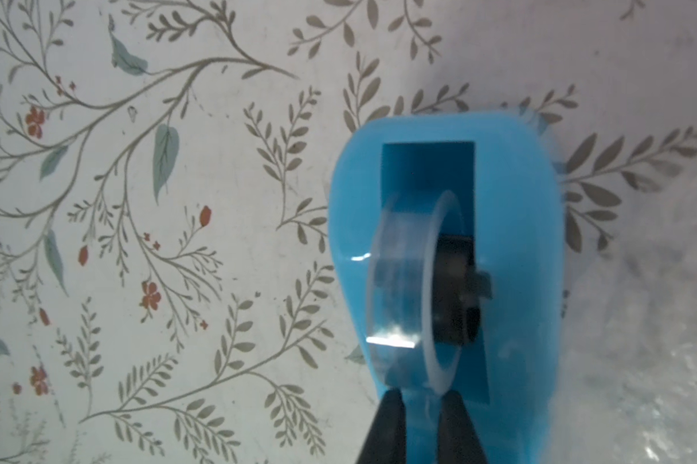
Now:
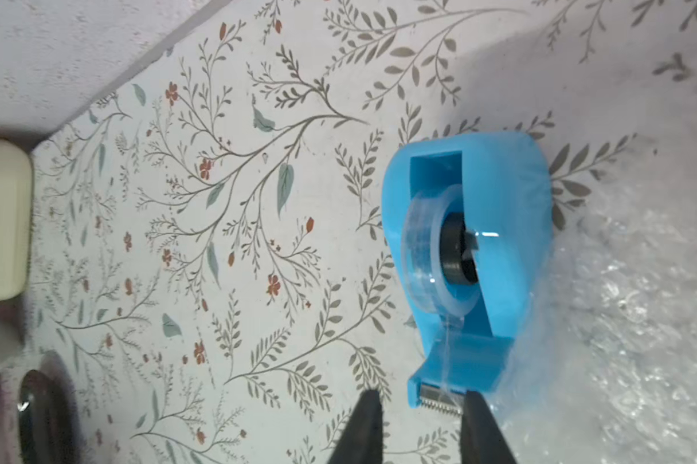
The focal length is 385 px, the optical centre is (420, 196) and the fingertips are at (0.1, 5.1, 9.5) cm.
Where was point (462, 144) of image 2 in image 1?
[470, 130]
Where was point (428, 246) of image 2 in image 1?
[416, 291]
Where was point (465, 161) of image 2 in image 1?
[479, 159]
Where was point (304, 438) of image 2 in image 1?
out of view
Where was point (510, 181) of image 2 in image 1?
[541, 193]
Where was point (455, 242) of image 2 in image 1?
[458, 286]
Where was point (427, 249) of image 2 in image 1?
[414, 295]
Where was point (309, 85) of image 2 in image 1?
[202, 9]
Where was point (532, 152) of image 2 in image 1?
[546, 142]
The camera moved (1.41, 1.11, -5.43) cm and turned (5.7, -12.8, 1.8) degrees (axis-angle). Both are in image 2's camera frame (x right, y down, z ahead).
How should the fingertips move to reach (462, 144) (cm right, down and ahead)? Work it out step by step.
Match in image 1: (470, 130)
Lens distortion: small
Without the rotation = (470, 130) rotated by (-5.7, 12.8, -1.8) degrees = (559, 163)
Disparity in x = 559 - 462 = 97 px
Pixels from centre = 559 - 420 = 139 px
Depth = (focal length · move right - pixels from centre · move ahead) / disparity = (385 · 1.41 - 139 · (-5.43)) / 97 = (542.85 - (-754.77)) / 97 = 1297.62 / 97 = 13.4 cm
Right of the camera = (x - centre x) · depth / focal length = (462 - 420) · 13.4 / 385 = 1.5 cm
Down from the camera = (y - centre y) · depth / focal length = (144 - 196) · 13.4 / 385 = -1.8 cm
Offset = (right, down, depth) - fingertips = (1.5, -1.8, 13.4) - (0.1, 5.1, 9.5) = (1.4, -6.9, 3.9) cm
Between the fingers? no
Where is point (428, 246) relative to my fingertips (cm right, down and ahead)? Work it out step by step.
Match in image 1: (416, 291)
Lens distortion: small
Without the rotation = (416, 291) rotated by (-5.7, 12.8, -1.8) degrees = (508, 335)
Disparity in y = 335 - 246 = 89 px
Pixels from centre = 335 - 196 = 139 px
Depth = (focal length · move down - pixels from centre · move ahead) / disparity = (385 · 1.11 - 139 · (-5.43)) / 89 = (427.35 - (-754.77)) / 89 = 1182.12 / 89 = 13.3 cm
Right of the camera = (x - centre x) · depth / focal length = (428 - 420) · 13.3 / 385 = 0.3 cm
Down from the camera = (y - centre y) · depth / focal length = (246 - 196) · 13.3 / 385 = 1.7 cm
Offset = (right, down, depth) - fingertips = (0.3, 1.7, 13.3) - (0.1, 5.1, 9.5) = (0.2, -3.4, 3.8) cm
Between the fingers? no
